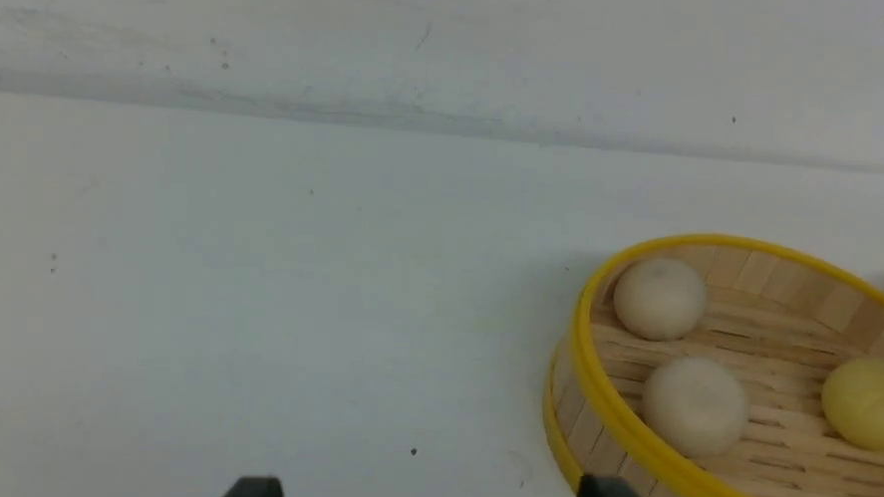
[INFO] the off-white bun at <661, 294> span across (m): 0.053
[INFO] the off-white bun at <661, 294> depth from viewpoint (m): 0.520
